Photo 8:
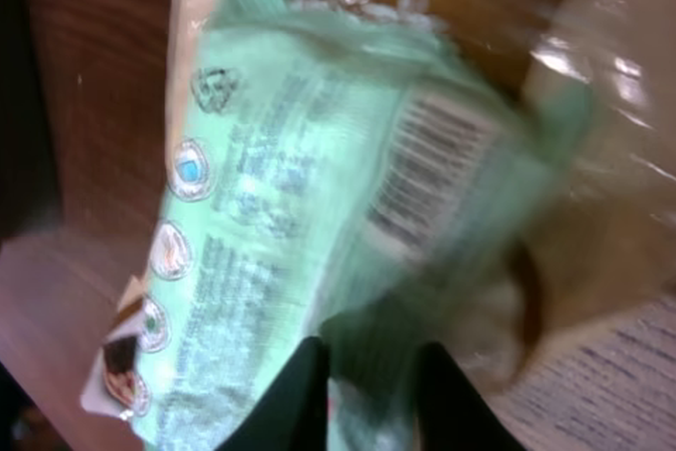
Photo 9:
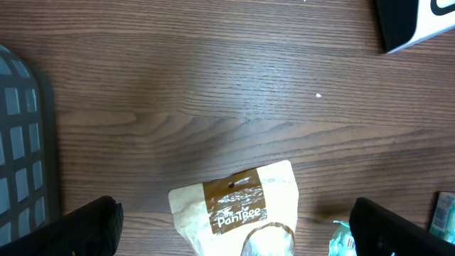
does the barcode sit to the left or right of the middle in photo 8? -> Right.
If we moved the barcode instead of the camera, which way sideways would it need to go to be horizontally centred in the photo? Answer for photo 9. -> Left.
